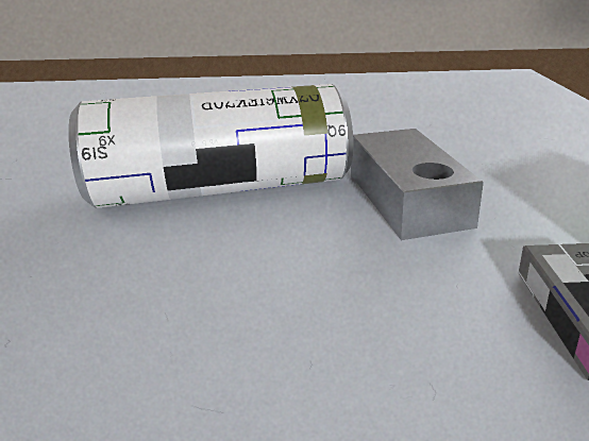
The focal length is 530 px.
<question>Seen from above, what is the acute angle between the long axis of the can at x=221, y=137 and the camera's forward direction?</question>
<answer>around 80°</answer>
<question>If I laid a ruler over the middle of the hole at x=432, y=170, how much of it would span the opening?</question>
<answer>around 0.020 m</answer>
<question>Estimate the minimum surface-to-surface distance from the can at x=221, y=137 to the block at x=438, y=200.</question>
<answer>around 0.005 m</answer>
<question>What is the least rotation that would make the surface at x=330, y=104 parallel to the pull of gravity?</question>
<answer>around 53°</answer>
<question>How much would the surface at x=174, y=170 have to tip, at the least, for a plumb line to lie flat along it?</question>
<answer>around 4°</answer>
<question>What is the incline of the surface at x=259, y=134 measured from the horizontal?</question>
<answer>around 64°</answer>
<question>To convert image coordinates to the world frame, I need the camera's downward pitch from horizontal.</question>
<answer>around 29°</answer>
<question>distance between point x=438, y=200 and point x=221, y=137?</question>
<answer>around 0.106 m</answer>
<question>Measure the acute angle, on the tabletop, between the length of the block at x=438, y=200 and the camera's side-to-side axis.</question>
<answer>around 78°</answer>
